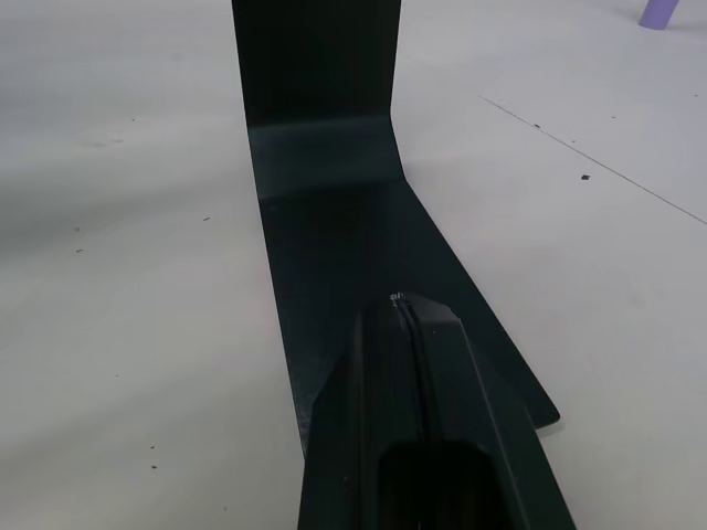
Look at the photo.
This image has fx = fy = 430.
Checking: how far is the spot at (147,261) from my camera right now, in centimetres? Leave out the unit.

12.3

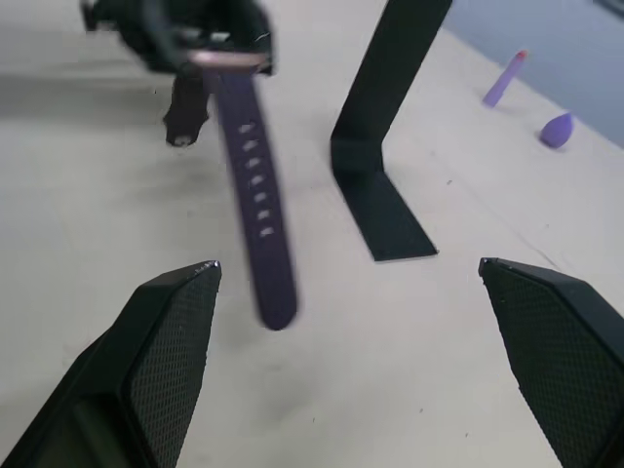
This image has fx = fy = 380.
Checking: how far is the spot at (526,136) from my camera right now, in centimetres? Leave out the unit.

49.5

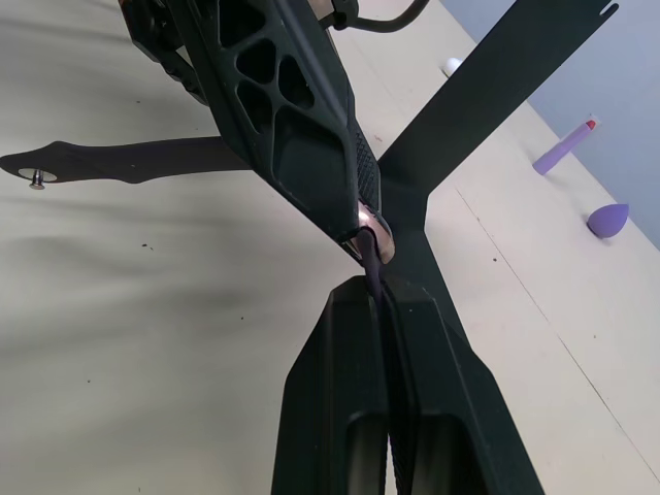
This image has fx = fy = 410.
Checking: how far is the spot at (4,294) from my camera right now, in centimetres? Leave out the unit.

12.7

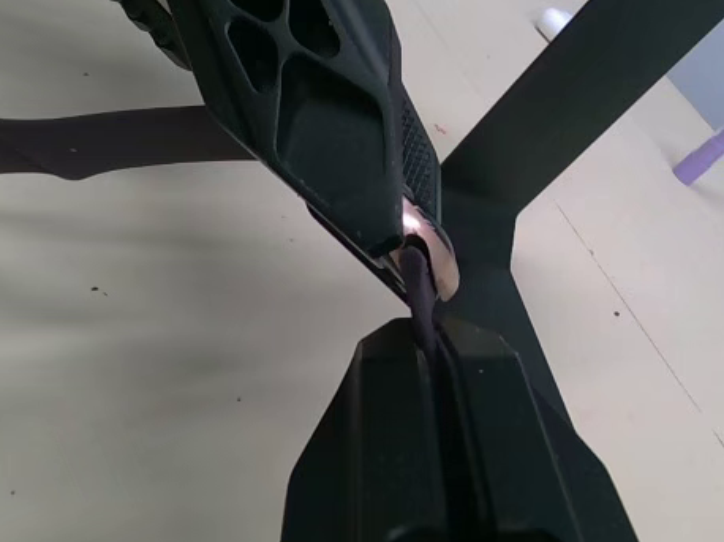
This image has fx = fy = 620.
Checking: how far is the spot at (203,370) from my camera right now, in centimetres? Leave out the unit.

16.6

